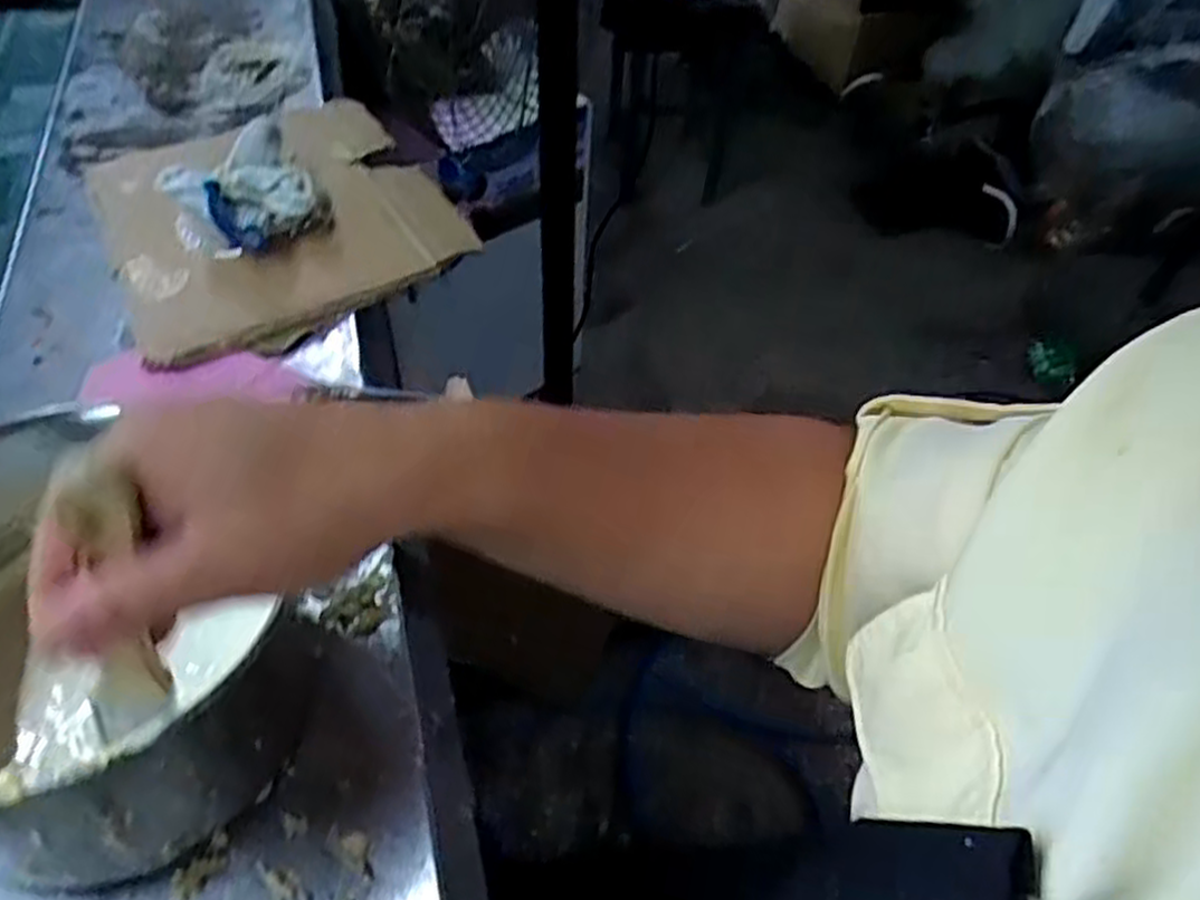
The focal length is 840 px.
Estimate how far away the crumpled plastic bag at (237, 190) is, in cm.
62.2
